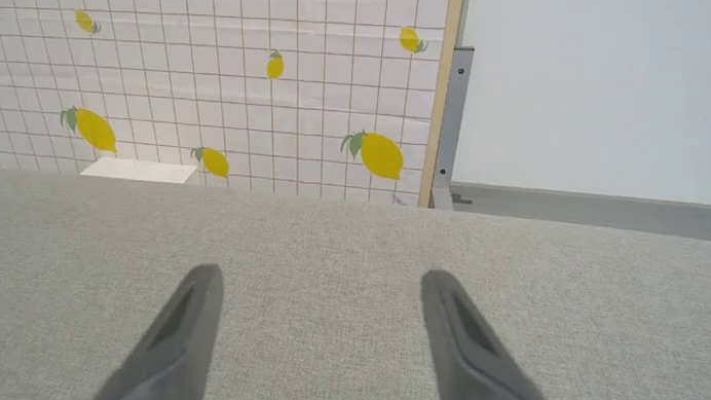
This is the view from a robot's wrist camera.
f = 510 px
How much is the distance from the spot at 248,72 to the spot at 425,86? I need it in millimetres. 296 mm
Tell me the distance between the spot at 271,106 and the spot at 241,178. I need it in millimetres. 156 mm
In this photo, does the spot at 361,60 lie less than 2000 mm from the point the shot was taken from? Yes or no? Yes
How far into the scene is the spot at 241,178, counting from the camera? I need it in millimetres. 952 mm
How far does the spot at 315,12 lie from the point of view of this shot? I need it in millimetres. 804 mm
